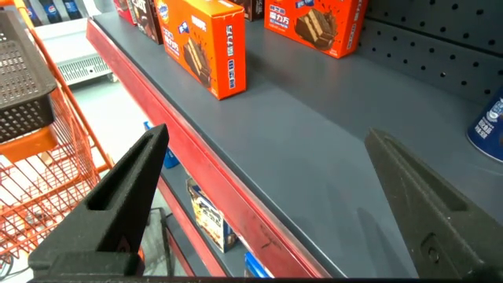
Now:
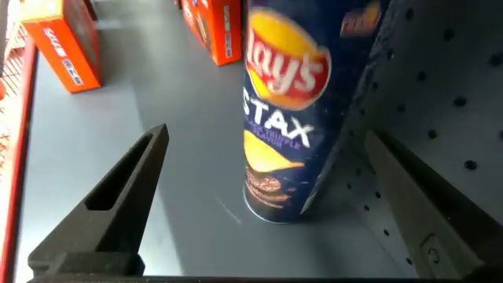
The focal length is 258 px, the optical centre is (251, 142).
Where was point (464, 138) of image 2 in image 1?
out of view
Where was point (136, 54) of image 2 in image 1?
hidden
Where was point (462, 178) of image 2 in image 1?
out of view
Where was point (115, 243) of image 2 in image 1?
on the gripper
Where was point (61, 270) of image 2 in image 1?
on the gripper
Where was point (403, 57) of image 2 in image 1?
out of view
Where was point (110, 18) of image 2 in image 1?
hidden
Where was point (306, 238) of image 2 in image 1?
out of view
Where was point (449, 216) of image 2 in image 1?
on the gripper
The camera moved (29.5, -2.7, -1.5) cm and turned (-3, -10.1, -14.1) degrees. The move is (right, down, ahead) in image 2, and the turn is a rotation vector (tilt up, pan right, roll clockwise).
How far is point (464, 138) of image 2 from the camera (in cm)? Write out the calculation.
Same point in image 1: out of view, so can't triangulate
Estimated depth ≈ 14.5 cm
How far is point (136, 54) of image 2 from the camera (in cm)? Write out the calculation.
Same point in image 1: hidden, so can't triangulate
Estimated depth ≈ 43.6 cm
